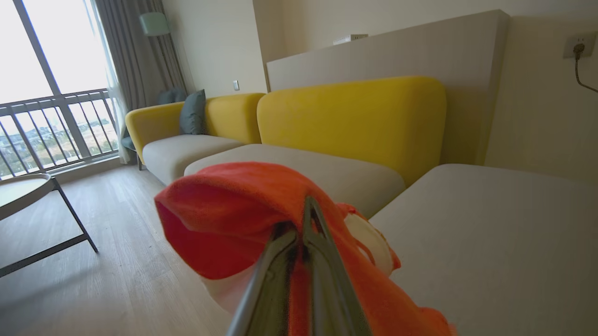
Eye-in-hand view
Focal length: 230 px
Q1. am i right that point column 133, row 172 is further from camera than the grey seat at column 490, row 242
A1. Yep

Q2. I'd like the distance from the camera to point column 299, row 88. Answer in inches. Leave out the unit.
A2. 51.5

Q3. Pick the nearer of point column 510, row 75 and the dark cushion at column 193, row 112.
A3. point column 510, row 75

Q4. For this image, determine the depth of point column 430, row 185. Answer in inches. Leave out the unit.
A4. 27.4

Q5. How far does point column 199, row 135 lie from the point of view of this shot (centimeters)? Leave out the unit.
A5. 216.6

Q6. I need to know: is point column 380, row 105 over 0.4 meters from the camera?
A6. Yep

